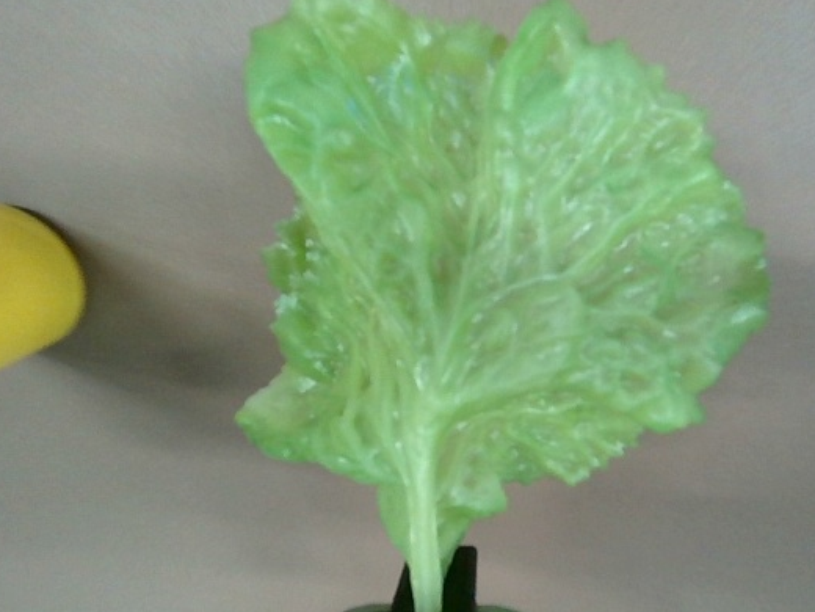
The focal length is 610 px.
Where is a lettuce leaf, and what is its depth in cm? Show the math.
Pixel: (517, 270)
Endpoints: (266, 27), (622, 451)
Size in the image = √((622 - 266)² + (451 - 27)²) = 554 px
Actual size ≈ 11.3 cm
Distance = focal length · actual size / size in the image = 610 · 11.3 / 554 = 12.4 cm
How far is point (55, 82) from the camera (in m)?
0.17
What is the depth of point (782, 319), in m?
0.18
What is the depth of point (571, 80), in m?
0.11
